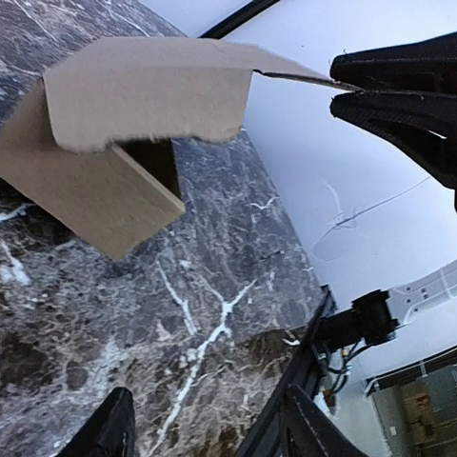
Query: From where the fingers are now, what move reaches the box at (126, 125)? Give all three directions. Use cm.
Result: 3.0 cm left, 7.6 cm up and 5.0 cm forward in the hand's frame.
